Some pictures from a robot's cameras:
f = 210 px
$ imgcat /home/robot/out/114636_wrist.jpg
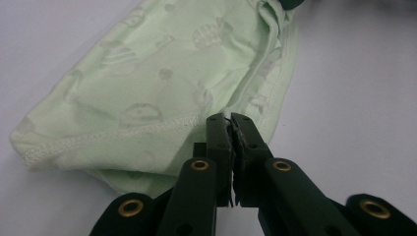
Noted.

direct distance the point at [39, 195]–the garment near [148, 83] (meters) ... 0.077
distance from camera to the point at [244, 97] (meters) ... 0.131
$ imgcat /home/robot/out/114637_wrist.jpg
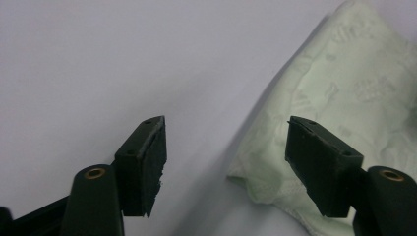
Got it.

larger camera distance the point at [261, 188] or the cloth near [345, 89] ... cloth near [345, 89]
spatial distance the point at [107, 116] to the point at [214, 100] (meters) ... 0.074
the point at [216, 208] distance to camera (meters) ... 0.120
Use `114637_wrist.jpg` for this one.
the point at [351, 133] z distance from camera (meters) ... 0.150
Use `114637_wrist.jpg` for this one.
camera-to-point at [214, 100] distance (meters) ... 0.154
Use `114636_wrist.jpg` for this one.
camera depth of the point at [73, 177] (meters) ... 0.110
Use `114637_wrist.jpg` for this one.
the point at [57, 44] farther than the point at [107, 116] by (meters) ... 0.027
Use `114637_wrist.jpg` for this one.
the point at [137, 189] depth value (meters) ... 0.067
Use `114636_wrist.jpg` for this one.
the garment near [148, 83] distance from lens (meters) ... 0.106
